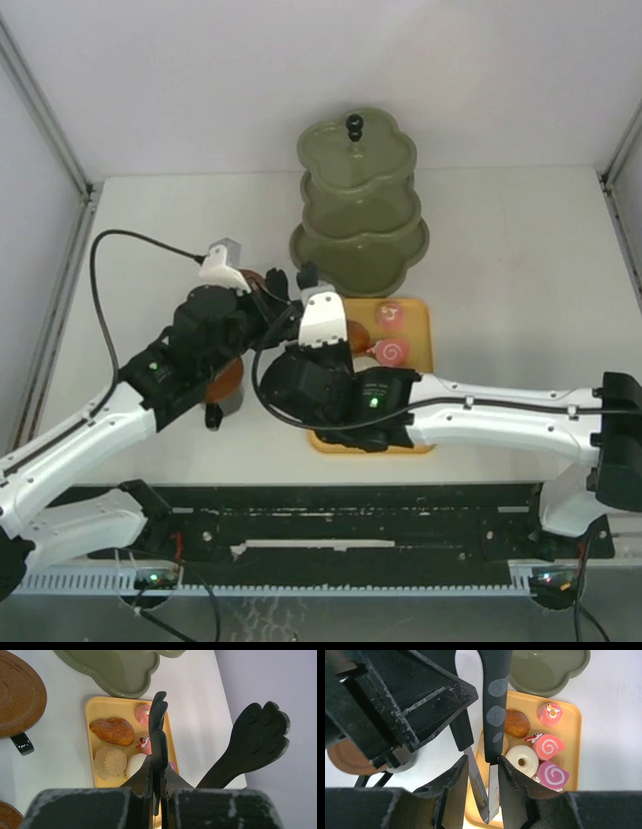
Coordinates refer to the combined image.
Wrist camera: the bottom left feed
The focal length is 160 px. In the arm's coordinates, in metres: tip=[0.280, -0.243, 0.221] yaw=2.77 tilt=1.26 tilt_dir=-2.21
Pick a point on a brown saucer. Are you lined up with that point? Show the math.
Brown saucer: pixel (18, 695)
Where the gripper would land if it went straight down: (88, 773)
Gap right in the image ≈ -0.117 m
Gap up in the image ≈ 0.080 m
Image right, in the arm's axes = (cos(yaw), sin(yaw)) = (cos(2.77), sin(2.77)) = (-0.932, 0.363)
Image up, in the arm's axes = (-sin(yaw), cos(yaw)) = (-0.363, -0.932)
Move = gap right × image right + gap up × image up = -0.117 × (-0.932, 0.363) + 0.080 × (-0.363, -0.932) = (0.080, -0.117) m
New position = tip + move = (0.280, -0.243) + (0.080, -0.117) = (0.360, -0.360) m
Length of the move = √(0.080² + (-0.117)²) = 0.142 m
Lined up (within 0.02 m)? 0.142 ≥ 0.02, so no
